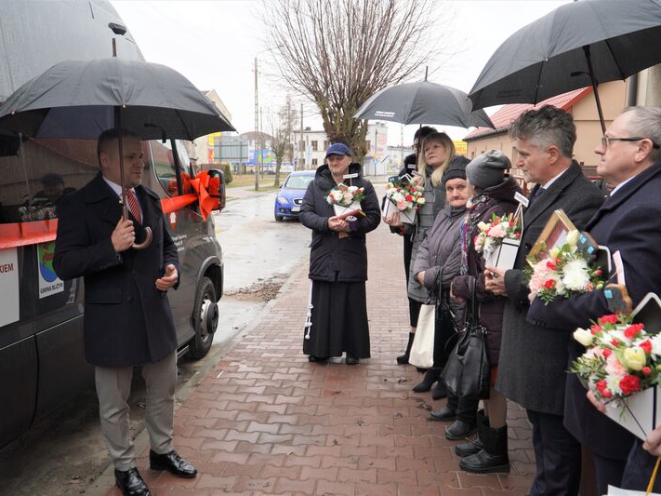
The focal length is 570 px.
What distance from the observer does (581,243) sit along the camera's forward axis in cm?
216

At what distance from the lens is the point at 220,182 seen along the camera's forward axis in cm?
551

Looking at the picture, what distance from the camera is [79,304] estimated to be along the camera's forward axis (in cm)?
366

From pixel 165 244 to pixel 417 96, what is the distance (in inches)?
111

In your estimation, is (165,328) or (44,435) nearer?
(165,328)

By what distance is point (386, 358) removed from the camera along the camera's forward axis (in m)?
5.79

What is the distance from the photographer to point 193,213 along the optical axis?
5.34m

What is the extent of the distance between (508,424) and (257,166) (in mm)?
41191

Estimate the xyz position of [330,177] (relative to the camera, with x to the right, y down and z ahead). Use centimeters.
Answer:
(0, -67, 535)

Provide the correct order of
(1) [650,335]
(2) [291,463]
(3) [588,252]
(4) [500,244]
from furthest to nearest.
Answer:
(2) [291,463]
(4) [500,244]
(3) [588,252]
(1) [650,335]

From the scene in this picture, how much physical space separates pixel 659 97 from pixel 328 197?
17.1ft

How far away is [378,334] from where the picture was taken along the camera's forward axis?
6744 millimetres

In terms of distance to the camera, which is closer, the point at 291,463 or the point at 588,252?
the point at 588,252

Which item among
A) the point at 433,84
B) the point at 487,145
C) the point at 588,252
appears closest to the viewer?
the point at 588,252

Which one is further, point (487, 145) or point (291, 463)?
point (487, 145)

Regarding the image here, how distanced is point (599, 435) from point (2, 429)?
287cm

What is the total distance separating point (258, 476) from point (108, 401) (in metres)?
1.02

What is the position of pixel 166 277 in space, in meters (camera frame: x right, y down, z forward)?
(-0.94, 0.17, 3.23)

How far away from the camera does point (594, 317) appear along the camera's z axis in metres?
2.17

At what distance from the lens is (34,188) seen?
318 centimetres

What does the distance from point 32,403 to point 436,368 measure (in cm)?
312

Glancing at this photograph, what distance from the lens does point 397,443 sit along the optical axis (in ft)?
12.9

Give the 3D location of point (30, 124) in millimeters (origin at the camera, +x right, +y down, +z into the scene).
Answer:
(-1662, -685, 3087)
